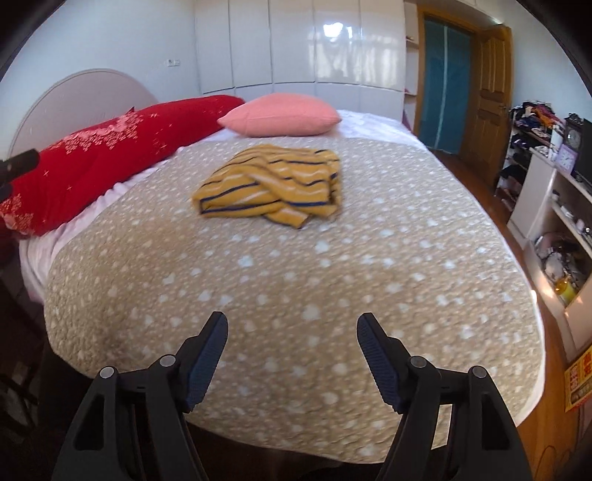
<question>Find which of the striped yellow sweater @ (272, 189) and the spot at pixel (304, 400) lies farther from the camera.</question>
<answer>striped yellow sweater @ (272, 189)</answer>
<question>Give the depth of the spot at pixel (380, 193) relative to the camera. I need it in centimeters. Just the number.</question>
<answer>41.1</answer>
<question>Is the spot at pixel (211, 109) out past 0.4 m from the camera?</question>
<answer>yes</answer>
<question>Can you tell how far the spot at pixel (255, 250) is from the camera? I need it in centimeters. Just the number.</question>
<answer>29.8</answer>
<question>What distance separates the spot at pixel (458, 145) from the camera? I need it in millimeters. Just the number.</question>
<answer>2659</answer>
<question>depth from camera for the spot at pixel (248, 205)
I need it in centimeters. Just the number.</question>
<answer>34.1</answer>
